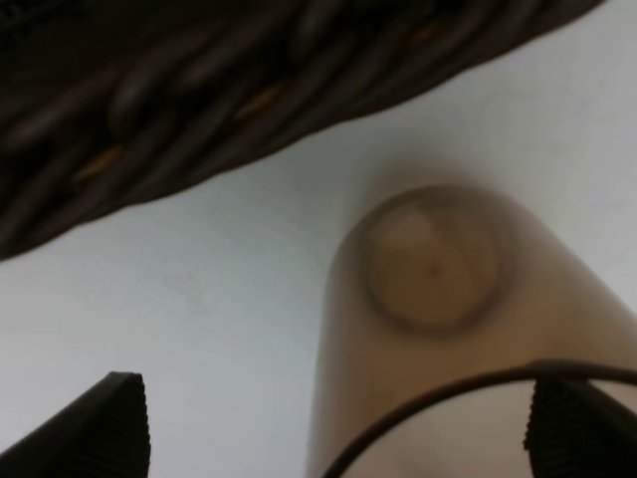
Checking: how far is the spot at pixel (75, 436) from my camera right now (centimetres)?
8.9 cm.
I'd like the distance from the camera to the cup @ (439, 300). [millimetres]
175 mm.
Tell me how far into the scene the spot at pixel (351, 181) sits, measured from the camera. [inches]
6.3 in.
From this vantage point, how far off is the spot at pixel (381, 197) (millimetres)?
162 mm.
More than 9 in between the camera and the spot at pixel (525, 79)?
No.
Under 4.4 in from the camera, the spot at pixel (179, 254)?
No.
